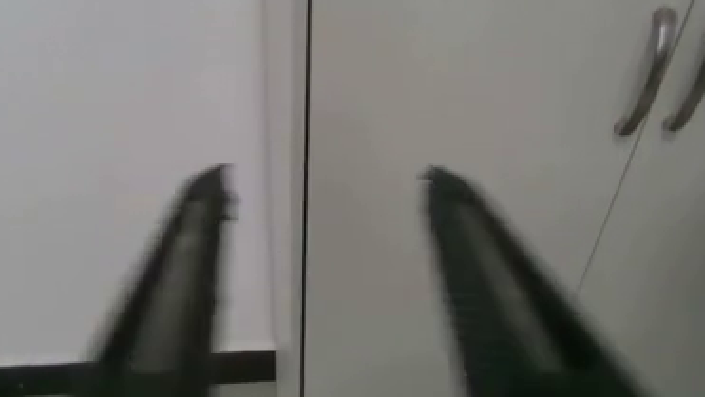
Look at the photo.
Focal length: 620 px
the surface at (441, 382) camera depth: 67.9 centimeters
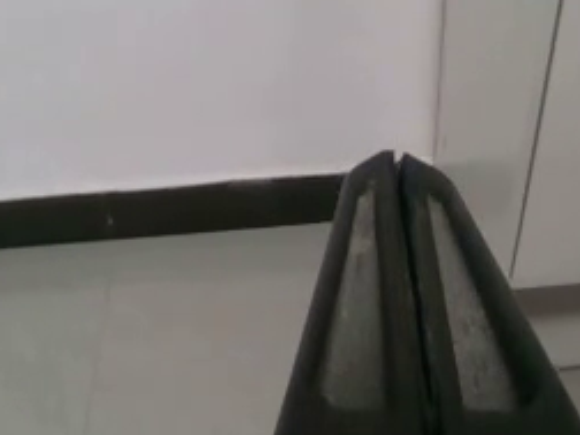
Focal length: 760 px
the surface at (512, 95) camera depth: 58.6 centimeters
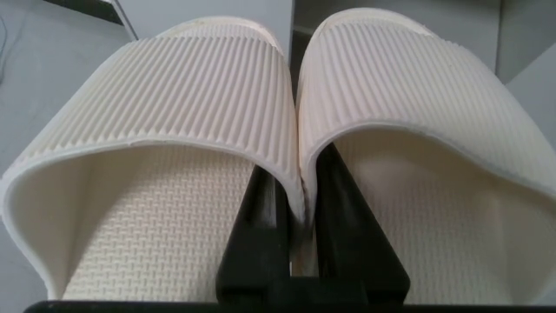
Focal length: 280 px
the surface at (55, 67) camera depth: 86.3 centimeters
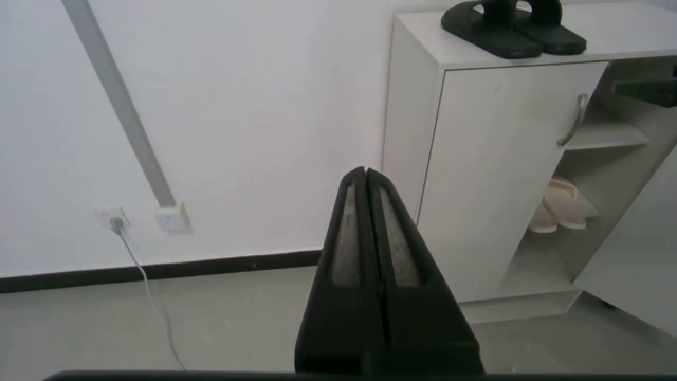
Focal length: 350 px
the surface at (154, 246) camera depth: 104.7 centimeters
